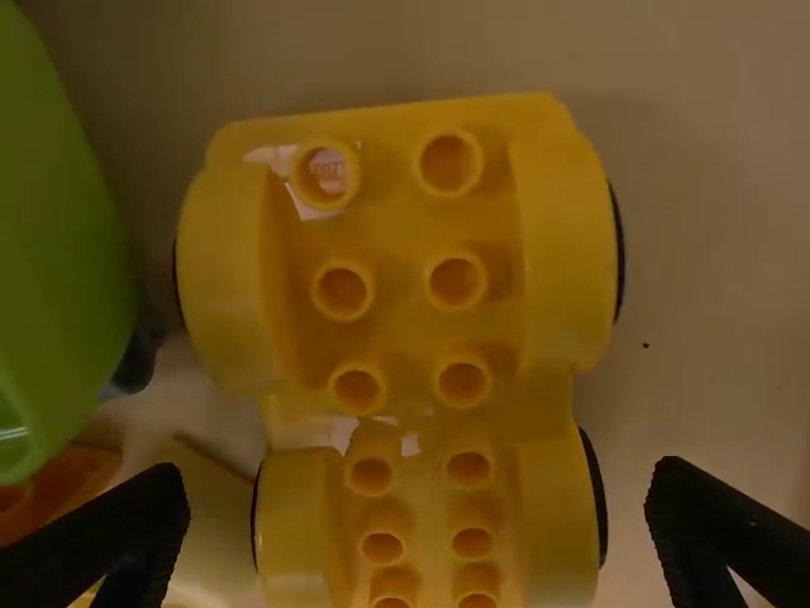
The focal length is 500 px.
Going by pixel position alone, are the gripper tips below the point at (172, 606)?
No.
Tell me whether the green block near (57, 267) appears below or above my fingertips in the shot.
Above.
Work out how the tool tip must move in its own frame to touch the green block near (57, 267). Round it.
Left 0.04 meters; up 0.05 meters; back 0.02 meters.
